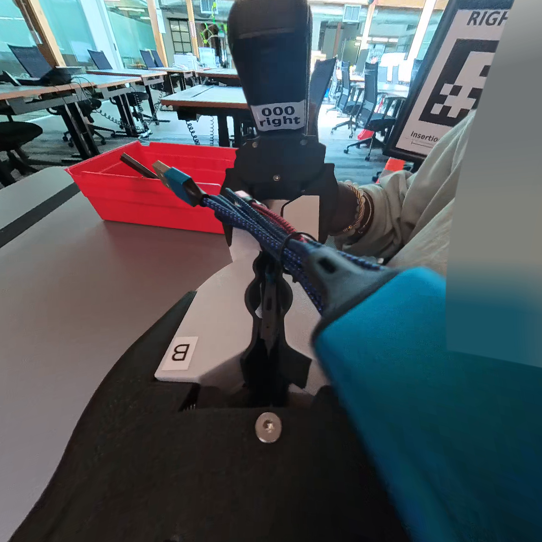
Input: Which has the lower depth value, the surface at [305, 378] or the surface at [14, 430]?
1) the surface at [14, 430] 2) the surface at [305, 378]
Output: 2)
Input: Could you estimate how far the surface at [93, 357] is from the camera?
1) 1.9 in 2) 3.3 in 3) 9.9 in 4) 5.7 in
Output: 3)
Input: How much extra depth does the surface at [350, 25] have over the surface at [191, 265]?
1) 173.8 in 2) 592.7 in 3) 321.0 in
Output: 1)
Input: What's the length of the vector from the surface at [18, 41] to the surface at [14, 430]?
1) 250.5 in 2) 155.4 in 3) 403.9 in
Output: 1)
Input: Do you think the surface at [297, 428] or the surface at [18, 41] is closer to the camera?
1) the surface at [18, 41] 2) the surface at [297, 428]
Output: 2)
